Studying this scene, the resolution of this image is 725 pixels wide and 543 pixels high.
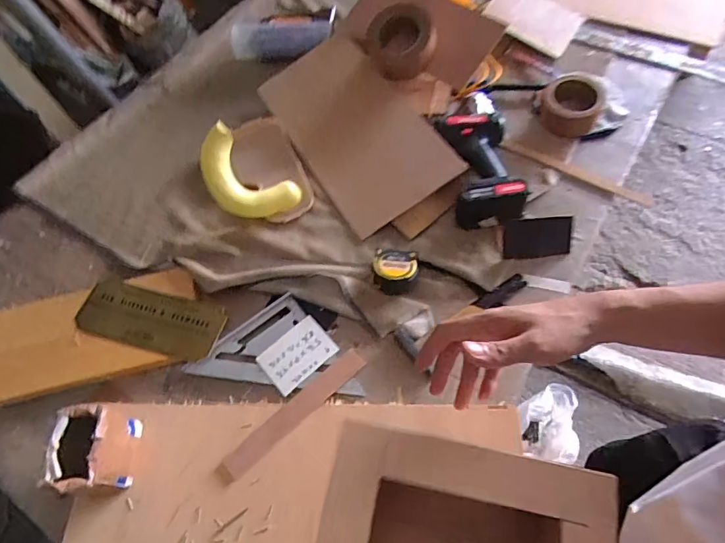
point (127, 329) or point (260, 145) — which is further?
point (260, 145)

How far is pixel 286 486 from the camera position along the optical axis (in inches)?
22.22

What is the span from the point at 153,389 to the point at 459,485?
0.468 m

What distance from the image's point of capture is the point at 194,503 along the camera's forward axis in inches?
22.32

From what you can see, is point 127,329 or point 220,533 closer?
point 220,533

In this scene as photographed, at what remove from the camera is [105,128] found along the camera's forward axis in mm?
891

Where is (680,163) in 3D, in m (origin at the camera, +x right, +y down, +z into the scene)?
(1.191, -0.406, 1.740)

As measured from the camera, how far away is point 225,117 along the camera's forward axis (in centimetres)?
101.6

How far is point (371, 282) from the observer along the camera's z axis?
683 mm

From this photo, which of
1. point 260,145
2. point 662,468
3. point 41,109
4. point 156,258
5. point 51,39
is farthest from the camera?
point 51,39

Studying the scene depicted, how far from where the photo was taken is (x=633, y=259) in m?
1.550

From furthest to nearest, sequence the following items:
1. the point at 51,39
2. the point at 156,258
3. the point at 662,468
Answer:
1. the point at 51,39
2. the point at 156,258
3. the point at 662,468

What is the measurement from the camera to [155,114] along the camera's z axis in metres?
0.944

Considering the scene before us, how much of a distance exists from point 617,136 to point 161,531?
908mm

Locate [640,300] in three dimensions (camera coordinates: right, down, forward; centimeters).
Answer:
(22.4, 2.4, 37.3)

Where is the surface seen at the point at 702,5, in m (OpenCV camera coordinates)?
(0.764, -0.597, 1.043)

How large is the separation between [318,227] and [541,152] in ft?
1.315

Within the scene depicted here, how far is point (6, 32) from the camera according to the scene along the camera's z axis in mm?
1223

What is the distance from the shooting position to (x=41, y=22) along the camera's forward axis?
1.270 meters

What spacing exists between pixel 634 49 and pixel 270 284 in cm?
82.5

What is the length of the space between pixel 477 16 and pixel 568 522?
83.4 centimetres

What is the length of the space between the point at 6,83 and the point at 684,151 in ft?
7.034

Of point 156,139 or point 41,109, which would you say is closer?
point 156,139
